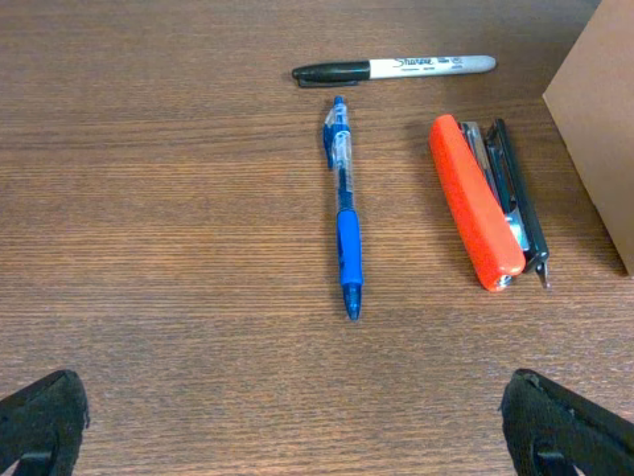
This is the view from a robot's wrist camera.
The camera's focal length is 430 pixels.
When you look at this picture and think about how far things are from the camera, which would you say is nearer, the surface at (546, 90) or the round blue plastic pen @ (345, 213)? The round blue plastic pen @ (345, 213), I think.
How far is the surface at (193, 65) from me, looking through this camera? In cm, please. It's roughly 29.4 cm from the lens.
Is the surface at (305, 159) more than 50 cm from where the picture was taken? No
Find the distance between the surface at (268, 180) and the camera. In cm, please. I'd estimate 24.6 cm.
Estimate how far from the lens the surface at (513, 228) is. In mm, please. About 213 mm.
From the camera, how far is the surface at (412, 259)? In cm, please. It's about 22.3 cm away.
